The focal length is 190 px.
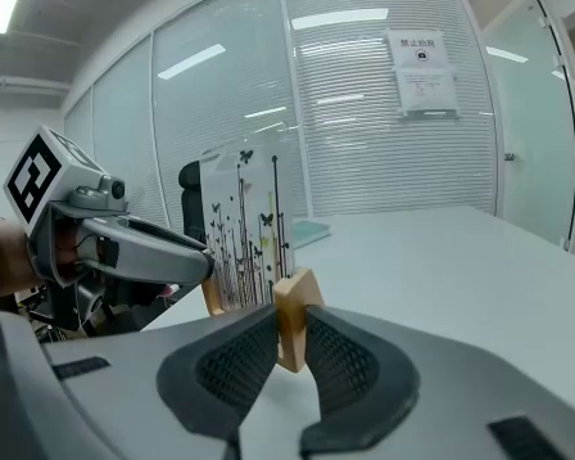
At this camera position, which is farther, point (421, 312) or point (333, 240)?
point (333, 240)

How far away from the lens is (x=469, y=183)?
2.528ft

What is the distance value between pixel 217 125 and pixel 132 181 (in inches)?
39.16

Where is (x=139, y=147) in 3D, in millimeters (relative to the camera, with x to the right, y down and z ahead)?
(-1214, -644, 1272)

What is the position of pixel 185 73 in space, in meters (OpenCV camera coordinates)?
(-0.719, -1.050, 1.000)

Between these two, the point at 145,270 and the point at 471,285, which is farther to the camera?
the point at 471,285

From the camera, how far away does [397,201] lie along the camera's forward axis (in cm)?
91.7

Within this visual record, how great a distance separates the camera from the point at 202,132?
43.40 inches

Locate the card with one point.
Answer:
(241, 226)

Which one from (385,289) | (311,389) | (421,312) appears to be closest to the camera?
(311,389)

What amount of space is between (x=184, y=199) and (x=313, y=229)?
34.61 inches

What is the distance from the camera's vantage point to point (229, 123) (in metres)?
1.041

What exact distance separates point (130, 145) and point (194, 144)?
0.751 meters

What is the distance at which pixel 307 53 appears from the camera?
0.802 meters

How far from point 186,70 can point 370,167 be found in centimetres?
136.7

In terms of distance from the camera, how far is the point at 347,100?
2.750 feet

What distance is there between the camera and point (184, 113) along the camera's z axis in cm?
109.1

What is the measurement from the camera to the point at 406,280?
1.266ft
